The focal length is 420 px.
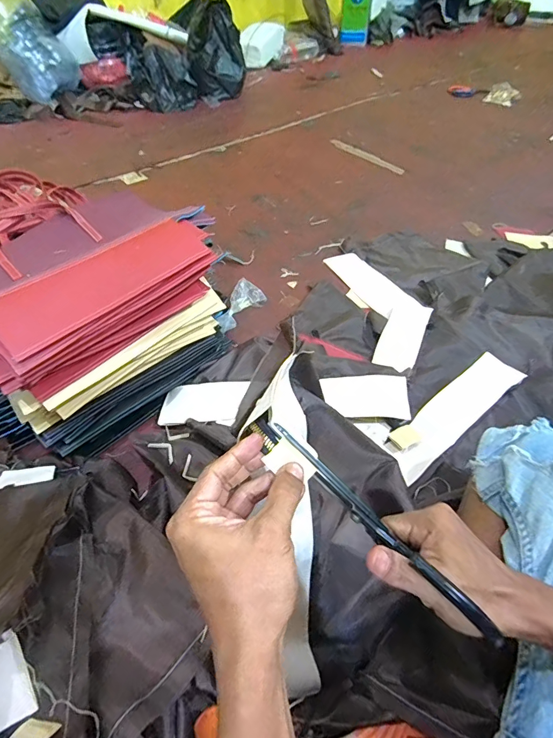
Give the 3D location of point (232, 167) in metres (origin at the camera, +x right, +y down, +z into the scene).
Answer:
(-0.153, -0.695, 1.440)

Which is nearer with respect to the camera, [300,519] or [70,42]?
[300,519]

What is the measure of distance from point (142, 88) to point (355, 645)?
2231 millimetres

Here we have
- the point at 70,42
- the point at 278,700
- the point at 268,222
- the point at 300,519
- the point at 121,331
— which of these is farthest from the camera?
the point at 70,42

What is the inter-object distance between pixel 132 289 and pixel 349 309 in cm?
47.8

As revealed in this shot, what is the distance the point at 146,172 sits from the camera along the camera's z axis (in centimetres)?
138.7

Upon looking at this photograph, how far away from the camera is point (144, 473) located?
64.6 centimetres

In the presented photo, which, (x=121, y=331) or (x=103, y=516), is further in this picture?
(x=121, y=331)

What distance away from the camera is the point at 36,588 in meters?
0.439

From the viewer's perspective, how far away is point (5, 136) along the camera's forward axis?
165.1 centimetres

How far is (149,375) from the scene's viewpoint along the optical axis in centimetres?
68.2

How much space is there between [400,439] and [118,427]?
0.446 meters

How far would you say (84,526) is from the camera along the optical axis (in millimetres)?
528

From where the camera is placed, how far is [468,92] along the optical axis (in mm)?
2210

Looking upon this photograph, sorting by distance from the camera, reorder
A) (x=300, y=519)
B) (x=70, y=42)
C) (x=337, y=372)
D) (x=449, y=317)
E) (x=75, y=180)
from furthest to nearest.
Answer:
(x=70, y=42)
(x=75, y=180)
(x=449, y=317)
(x=337, y=372)
(x=300, y=519)

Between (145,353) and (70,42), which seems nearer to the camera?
(145,353)

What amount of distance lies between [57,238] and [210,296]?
12.22 inches

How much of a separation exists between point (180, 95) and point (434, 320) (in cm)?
165.9

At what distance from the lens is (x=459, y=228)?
3.950ft

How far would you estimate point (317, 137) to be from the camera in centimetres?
164.0

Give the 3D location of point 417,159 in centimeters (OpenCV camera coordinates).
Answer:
(53.1, -78.9, 157.1)

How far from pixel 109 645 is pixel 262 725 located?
0.950ft

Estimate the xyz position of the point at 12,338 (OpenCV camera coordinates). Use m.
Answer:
(-0.322, -0.038, 0.508)
